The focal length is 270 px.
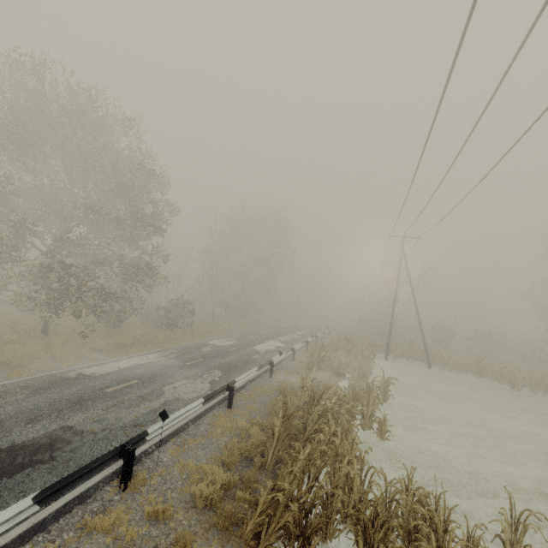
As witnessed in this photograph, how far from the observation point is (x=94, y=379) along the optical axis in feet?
37.4

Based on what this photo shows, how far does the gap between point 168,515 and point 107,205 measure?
18.5m

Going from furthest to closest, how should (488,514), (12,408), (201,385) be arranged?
1. (201,385)
2. (12,408)
3. (488,514)

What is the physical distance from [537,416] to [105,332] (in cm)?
2922

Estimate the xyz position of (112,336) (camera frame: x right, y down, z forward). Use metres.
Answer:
(-12.33, 4.74, 20.94)

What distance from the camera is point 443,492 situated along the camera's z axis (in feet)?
18.0

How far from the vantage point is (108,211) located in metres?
17.4

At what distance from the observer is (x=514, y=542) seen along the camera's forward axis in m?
5.32

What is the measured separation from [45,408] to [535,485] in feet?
53.0

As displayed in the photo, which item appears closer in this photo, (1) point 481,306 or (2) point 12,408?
(2) point 12,408

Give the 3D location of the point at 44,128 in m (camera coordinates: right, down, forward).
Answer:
(-13.44, -8.53, 16.02)

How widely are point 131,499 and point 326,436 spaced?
4878 millimetres

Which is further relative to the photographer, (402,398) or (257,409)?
(402,398)

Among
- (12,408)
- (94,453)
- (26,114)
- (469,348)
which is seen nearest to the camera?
(94,453)

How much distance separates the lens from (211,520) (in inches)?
206

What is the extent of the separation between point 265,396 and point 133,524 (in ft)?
25.6

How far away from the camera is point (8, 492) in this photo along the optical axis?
5312 millimetres

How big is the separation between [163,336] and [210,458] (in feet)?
49.2

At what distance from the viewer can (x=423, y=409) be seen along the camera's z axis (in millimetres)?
15047

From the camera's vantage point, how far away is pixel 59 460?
638 cm

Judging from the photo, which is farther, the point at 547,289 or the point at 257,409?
the point at 547,289

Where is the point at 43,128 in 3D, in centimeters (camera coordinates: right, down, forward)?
(-1346, -852, 1598)
